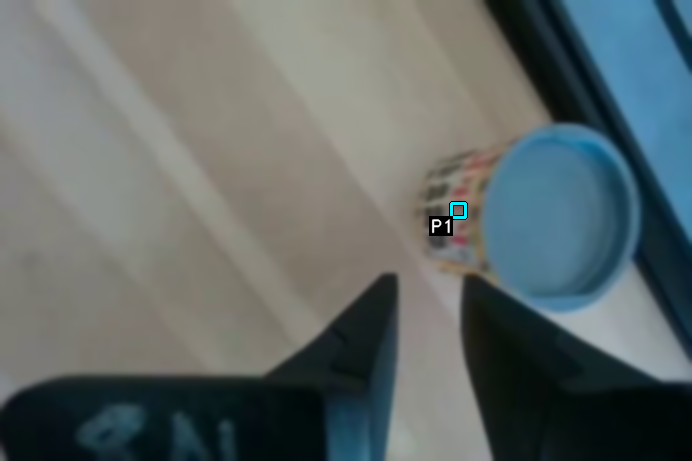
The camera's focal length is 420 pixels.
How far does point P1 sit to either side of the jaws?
0.015m right
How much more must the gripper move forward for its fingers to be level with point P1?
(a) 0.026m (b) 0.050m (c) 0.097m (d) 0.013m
b
